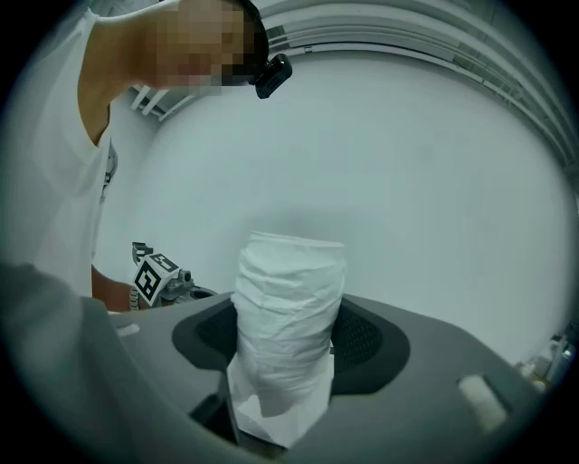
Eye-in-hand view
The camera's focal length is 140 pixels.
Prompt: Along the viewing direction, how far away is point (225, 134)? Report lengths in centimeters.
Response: 62.2 cm

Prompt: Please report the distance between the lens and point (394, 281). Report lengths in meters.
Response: 0.306 m

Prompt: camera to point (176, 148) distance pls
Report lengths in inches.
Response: 32.1 in

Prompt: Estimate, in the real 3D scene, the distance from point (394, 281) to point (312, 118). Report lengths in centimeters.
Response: 66.0 cm

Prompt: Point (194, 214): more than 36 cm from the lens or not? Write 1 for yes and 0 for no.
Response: 1

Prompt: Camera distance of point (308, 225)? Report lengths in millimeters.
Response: 405 mm

